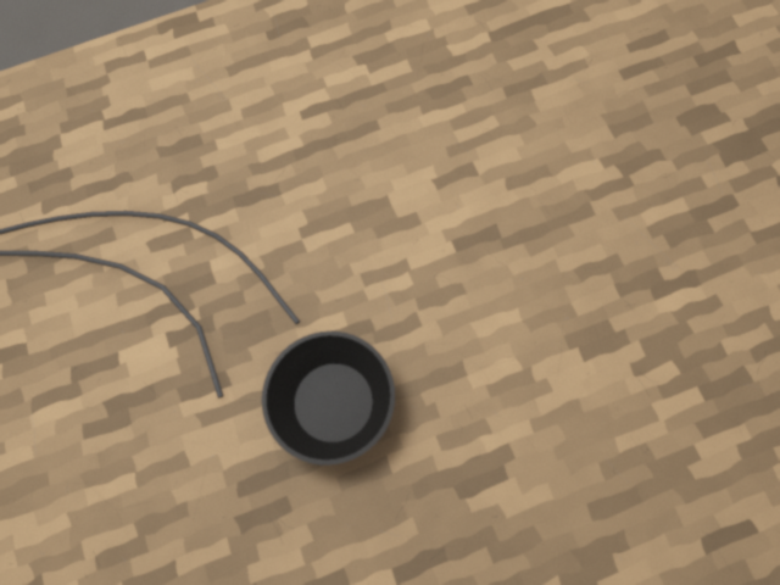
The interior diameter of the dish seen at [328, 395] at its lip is 2.4 inches.
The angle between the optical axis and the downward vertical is 19°.
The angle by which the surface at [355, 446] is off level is 62°.
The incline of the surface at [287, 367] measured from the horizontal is 63°.
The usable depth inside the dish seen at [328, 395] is 0.8 inches.
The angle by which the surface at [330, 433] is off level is 0°.
